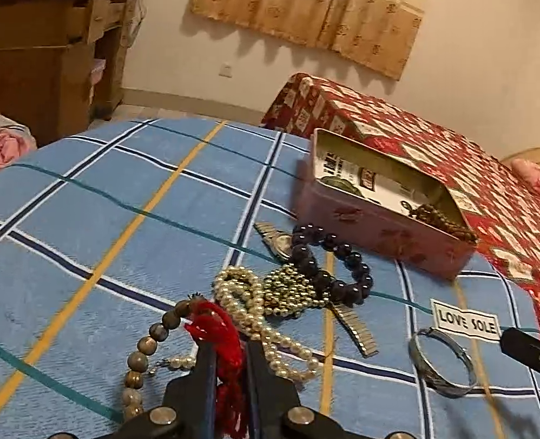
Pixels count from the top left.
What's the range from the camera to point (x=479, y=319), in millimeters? ~283 millimeters
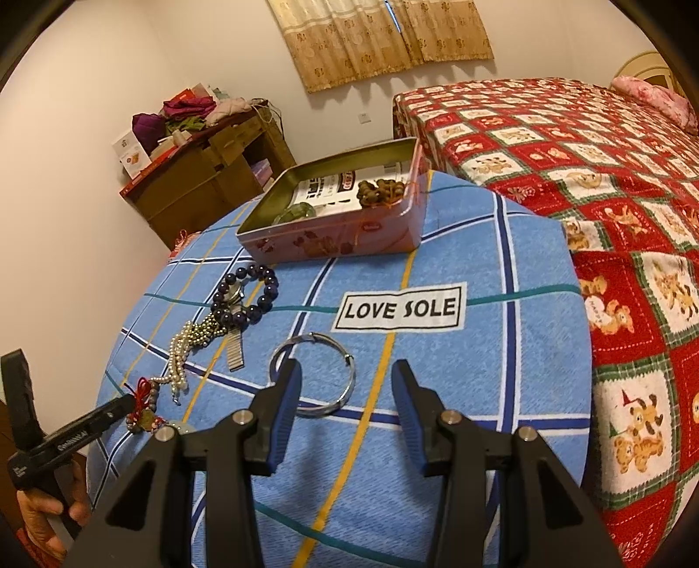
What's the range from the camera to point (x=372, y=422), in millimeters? ~139 millimeters
